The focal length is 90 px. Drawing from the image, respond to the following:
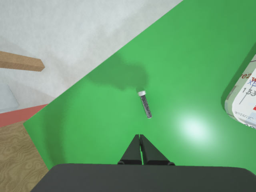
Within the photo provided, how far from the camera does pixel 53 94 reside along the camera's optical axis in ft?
4.751

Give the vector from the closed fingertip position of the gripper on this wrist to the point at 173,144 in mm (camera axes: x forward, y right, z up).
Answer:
(96, 93, -60)

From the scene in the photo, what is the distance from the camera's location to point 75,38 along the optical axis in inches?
47.69

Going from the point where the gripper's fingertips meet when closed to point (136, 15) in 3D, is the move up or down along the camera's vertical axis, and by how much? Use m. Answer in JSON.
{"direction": "up", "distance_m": 0.919}

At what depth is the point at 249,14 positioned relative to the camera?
15.2 centimetres

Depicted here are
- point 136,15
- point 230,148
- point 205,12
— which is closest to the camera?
point 205,12

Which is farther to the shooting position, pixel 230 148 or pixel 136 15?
pixel 136 15

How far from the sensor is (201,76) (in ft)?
0.594

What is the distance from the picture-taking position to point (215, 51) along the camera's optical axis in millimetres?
170

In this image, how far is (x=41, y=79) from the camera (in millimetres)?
1469

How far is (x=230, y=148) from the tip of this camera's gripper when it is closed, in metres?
0.213

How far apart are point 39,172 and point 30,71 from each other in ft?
6.122

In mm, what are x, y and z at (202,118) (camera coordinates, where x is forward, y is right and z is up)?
(191, 157, -48)

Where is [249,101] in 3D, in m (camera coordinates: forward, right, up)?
(0.165, 0.220, -0.009)

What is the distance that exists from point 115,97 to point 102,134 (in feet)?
0.385

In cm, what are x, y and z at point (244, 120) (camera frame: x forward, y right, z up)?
(17.1, 21.9, -4.5)

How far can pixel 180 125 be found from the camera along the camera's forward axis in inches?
8.04

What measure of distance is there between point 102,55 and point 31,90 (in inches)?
57.03

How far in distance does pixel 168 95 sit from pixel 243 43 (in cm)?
14.8

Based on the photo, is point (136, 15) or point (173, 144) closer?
point (173, 144)

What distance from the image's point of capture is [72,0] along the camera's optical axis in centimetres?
114.6

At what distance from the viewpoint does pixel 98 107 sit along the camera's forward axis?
0.826 ft

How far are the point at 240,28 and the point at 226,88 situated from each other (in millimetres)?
104

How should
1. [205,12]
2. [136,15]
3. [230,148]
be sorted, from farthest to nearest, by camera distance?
[136,15] > [230,148] > [205,12]

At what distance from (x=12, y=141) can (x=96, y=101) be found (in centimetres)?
33.8
